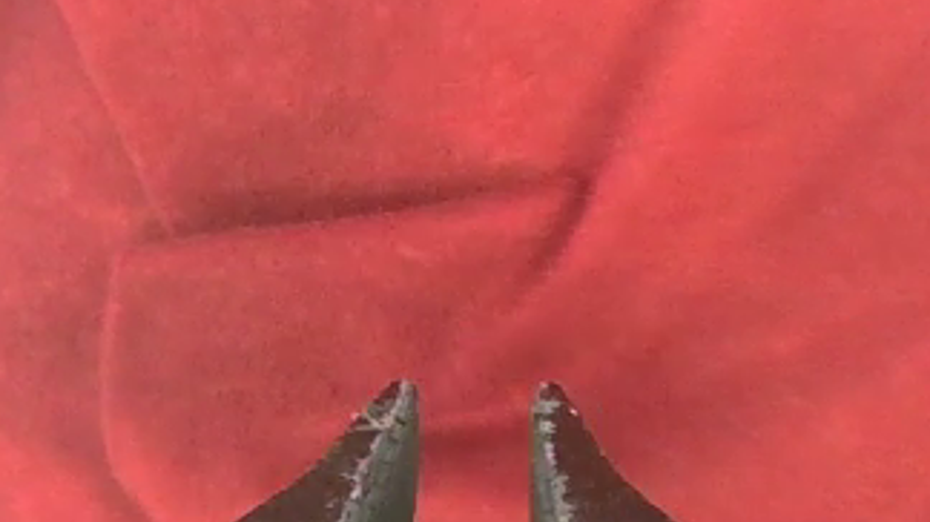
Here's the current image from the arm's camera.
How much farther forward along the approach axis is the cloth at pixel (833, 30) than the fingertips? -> approximately 6.5 cm
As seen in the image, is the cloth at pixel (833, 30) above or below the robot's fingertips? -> above
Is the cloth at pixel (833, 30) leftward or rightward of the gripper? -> right
